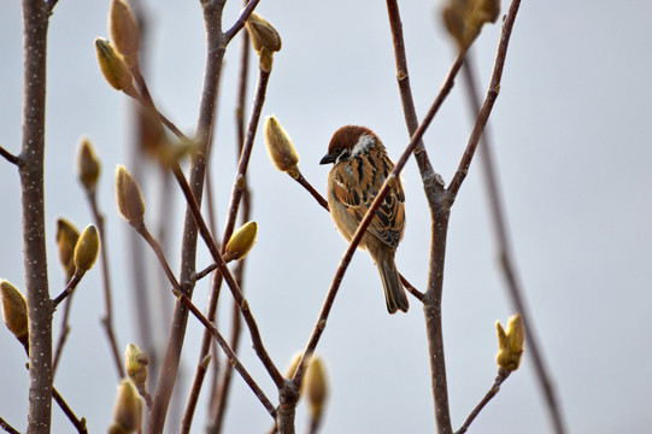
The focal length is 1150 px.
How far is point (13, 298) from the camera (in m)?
0.800
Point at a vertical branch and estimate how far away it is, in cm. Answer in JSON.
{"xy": [107, 283], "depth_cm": 84.8}
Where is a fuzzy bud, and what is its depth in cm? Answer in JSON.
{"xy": [316, 387], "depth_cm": 67.1}
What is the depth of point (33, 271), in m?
0.773
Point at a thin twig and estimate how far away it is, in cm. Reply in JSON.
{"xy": [368, 221], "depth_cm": 75.6}
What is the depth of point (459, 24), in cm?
63.4
